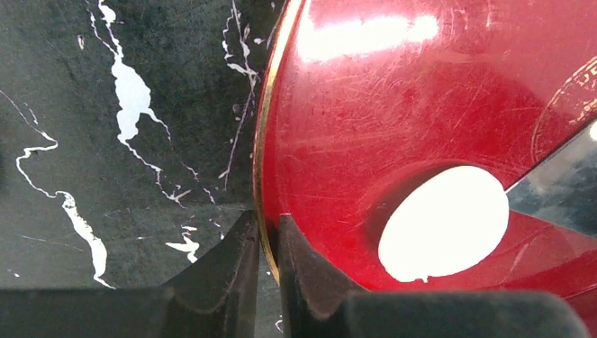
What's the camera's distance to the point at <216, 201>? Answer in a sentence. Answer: It's 15.5cm away.
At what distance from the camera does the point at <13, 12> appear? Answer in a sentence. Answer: The depth is 10.1cm.
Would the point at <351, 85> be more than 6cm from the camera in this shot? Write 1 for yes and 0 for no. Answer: 1
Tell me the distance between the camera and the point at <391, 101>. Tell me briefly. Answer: Roughly 13.8cm from the viewpoint.
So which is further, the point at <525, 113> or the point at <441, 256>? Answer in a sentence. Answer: It's the point at <441, 256>.
